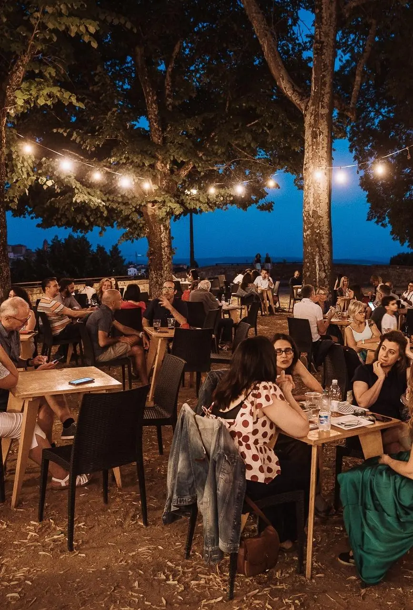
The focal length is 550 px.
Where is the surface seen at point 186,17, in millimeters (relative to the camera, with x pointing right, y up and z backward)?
(-543, 7803, -15062)

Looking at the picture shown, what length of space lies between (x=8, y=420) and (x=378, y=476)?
2.58 m

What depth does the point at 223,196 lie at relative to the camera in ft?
54.3

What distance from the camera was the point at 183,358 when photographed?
6445mm

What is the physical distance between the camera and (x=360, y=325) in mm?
6129

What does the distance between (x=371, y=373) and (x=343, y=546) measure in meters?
1.27

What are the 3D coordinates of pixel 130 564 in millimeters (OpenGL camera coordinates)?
(-440, -1496, -3201)

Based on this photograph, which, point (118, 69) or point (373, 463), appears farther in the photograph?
point (118, 69)

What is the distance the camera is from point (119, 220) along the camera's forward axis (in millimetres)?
17344

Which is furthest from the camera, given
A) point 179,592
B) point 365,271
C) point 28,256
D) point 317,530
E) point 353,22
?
point 365,271

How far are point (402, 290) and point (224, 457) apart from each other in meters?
20.9

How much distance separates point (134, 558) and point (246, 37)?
15.0 meters

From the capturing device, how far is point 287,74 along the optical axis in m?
11.3

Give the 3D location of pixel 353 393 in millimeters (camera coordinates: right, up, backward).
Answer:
(1099, -664, -4145)

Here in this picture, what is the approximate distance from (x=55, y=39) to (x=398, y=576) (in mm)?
8875

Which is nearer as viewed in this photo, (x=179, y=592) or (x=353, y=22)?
(x=179, y=592)

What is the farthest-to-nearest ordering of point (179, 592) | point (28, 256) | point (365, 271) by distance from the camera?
point (365, 271)
point (28, 256)
point (179, 592)

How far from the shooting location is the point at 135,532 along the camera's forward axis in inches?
141

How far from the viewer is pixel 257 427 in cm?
304

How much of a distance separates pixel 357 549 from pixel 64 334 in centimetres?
590

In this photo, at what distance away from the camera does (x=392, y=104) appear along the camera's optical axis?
2184 centimetres

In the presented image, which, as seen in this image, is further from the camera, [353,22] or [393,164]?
[393,164]

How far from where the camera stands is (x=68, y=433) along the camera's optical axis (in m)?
4.35
